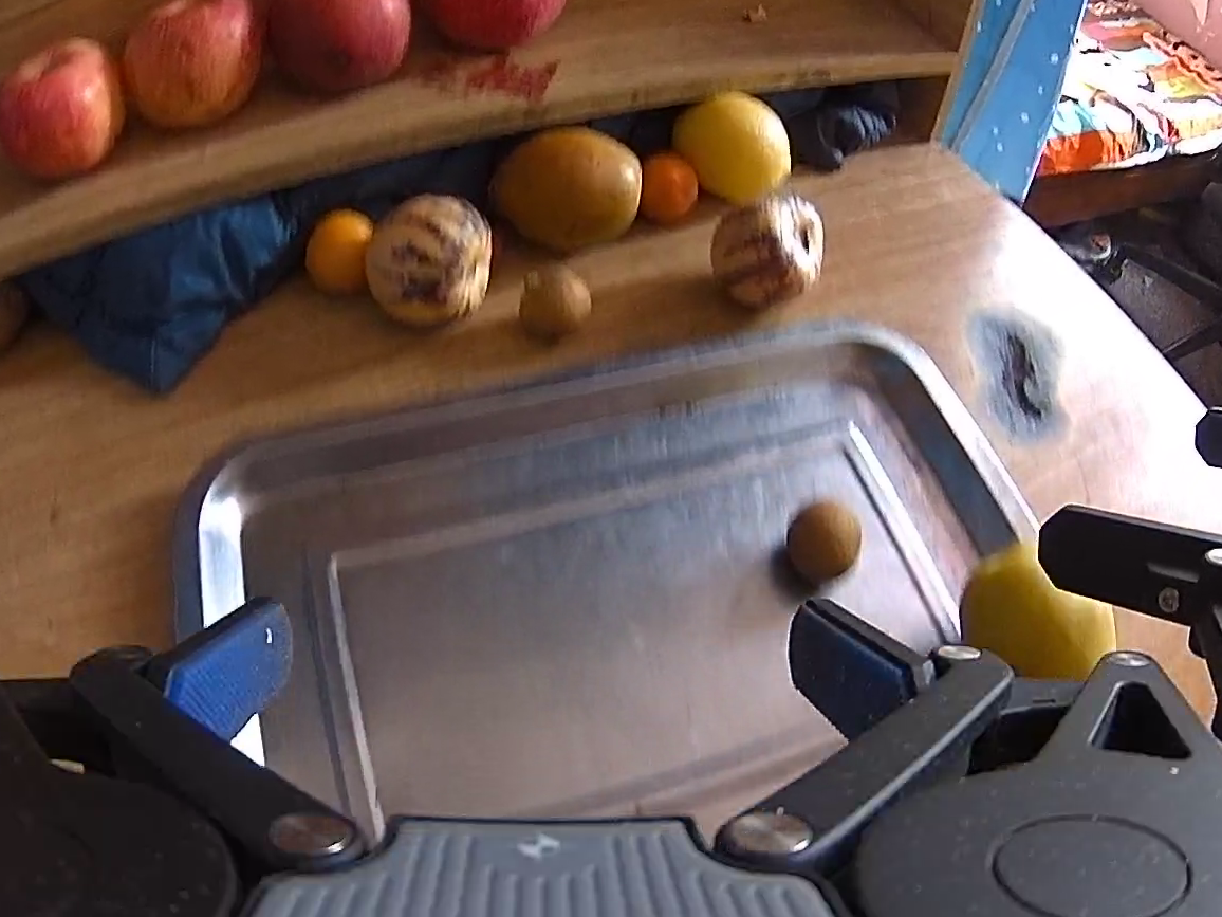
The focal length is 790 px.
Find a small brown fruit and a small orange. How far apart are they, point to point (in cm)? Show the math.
Small brown fruit: at (554, 296), depth ≈ 31.9 cm
Small orange: at (336, 243), depth ≈ 32.7 cm
Gap across the image ≈ 9.7 cm
Depth gap = 32.7 - 31.9 = 0.8 cm
Straight-line distance = √(gap across the image² + depth gap²) = √(9.7² + 0.8²) = 9.7 cm
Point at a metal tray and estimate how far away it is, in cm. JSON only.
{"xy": [536, 591], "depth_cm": 26.1}
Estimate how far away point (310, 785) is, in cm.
21.6
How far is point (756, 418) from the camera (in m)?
0.305
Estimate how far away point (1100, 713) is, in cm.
6.7
